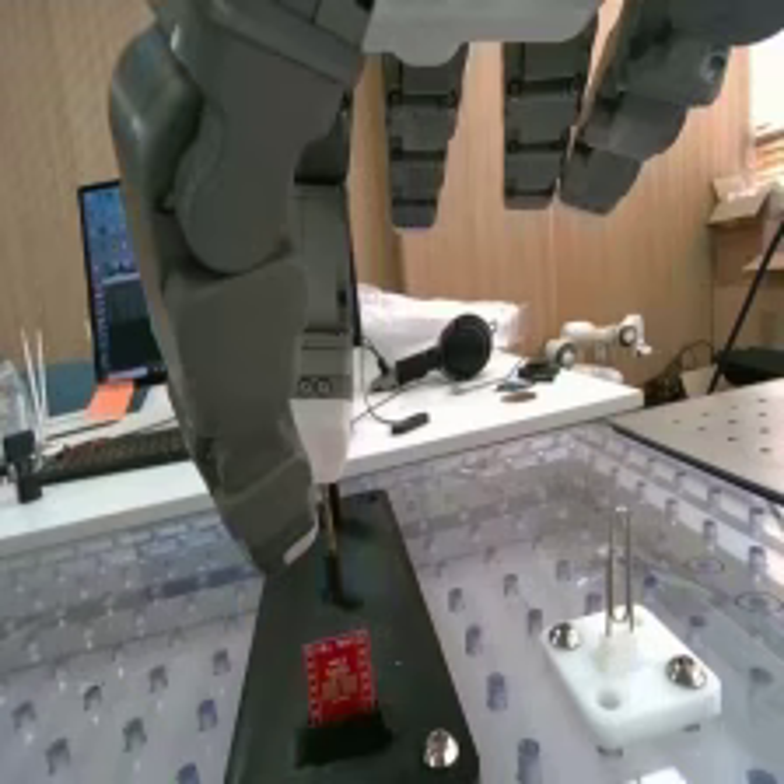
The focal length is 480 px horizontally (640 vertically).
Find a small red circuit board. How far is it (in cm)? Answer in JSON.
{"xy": [341, 680], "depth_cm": 14.0}
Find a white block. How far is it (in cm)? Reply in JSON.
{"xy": [621, 691], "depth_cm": 14.0}
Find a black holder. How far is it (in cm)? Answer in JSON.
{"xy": [274, 740], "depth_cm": 14.3}
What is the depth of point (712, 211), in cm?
286.0
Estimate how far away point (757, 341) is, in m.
2.709
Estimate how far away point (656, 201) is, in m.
2.796
